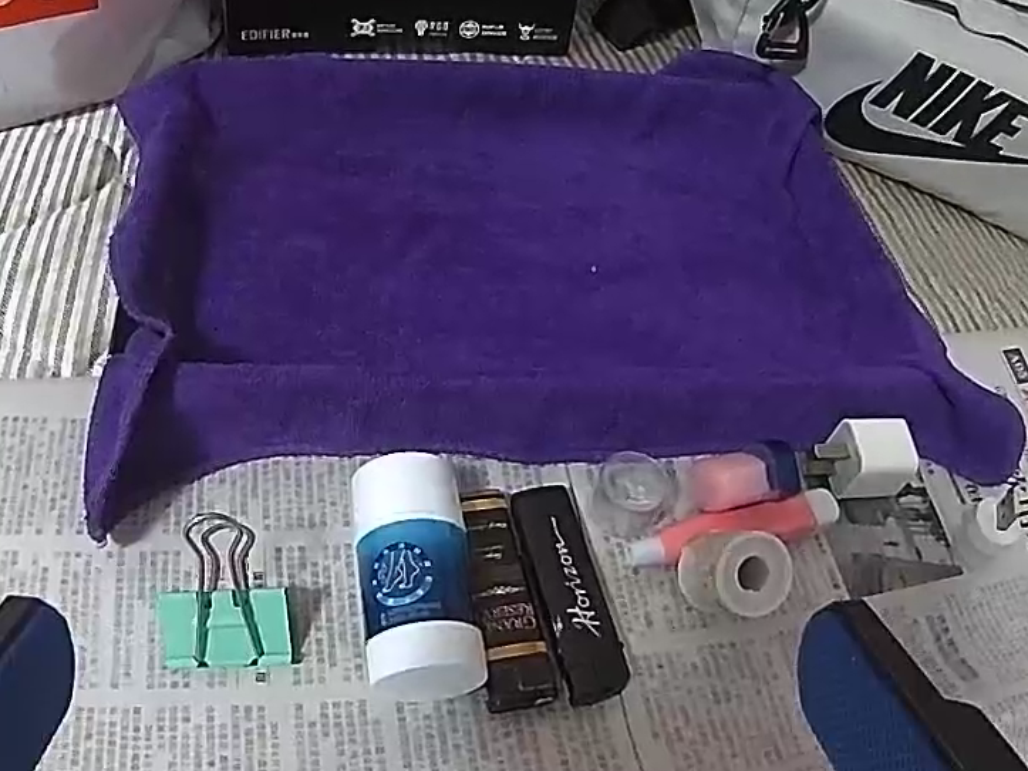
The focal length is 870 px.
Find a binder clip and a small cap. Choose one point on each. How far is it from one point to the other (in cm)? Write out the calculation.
Binder clip: at (225, 623), depth ≈ 26.0 cm
Small cap: at (423, 662), depth ≈ 24.0 cm
Offset in the image plane ≈ 6.2 cm
Depth offset = 26.0 - 24.0 = 2.0 cm
Straight-line distance = √(offset in the image plane² + depth offset²) = √(6.2² + 2.0²) = 6.5 cm
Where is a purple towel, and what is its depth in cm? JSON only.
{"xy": [351, 258], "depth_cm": 38.1}
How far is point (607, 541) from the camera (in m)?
0.305
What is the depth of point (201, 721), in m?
0.250
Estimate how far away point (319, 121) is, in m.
0.430
